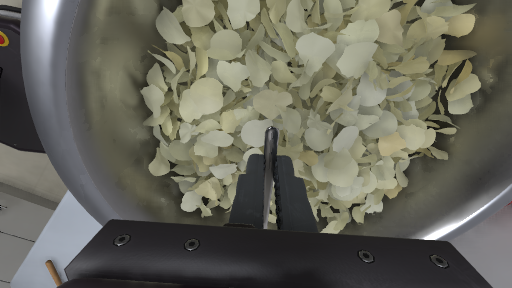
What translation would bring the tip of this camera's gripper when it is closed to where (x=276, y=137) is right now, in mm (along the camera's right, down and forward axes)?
(4, -21, -14)

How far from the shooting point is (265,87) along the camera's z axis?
21.6 centimetres

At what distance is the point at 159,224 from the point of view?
0.074 meters

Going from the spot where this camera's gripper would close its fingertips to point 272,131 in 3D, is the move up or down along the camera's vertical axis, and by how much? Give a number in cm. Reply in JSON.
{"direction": "up", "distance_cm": 2.4}

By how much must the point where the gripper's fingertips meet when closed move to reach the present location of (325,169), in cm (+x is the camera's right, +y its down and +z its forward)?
(6.6, 1.1, 8.6)

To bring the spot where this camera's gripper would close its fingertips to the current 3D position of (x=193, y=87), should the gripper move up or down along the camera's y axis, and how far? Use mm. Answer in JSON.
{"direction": "up", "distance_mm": 68}

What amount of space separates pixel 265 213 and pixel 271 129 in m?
0.069

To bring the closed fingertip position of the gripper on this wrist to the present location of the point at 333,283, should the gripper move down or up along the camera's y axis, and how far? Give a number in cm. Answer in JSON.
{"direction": "down", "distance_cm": 1.9}

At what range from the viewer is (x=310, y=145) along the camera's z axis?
0.841 feet

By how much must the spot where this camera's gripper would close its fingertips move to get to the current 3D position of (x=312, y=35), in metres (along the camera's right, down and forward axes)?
(0.034, -0.099, 0.012)

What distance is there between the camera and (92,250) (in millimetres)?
64

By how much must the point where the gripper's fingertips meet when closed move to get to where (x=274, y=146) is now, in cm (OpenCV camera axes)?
(0.3, -1.5, -1.0)

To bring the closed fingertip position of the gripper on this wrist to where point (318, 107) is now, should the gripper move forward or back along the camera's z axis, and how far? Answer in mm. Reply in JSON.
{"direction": "forward", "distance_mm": 59}

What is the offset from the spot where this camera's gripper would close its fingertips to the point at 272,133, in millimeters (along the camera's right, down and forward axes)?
(1, -23, -16)

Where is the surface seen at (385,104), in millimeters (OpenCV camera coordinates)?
(142, -43, 252)

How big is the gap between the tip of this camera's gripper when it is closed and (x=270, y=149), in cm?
1.5

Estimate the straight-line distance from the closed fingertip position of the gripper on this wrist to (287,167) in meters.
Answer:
0.024

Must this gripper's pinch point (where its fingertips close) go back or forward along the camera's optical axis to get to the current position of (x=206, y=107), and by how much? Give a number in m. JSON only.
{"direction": "forward", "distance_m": 0.051}
